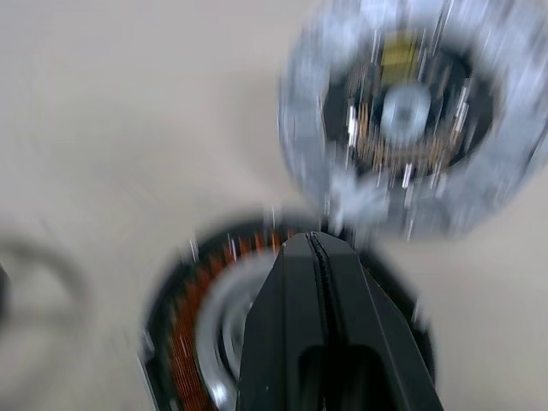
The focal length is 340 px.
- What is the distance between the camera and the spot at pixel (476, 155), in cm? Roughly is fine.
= 12
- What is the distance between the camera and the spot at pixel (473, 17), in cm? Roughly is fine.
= 10
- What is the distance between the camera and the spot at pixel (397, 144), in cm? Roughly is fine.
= 12
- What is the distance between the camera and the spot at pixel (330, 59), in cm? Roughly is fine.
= 12
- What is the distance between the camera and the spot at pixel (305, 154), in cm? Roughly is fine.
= 13
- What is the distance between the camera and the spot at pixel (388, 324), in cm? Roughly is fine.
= 6
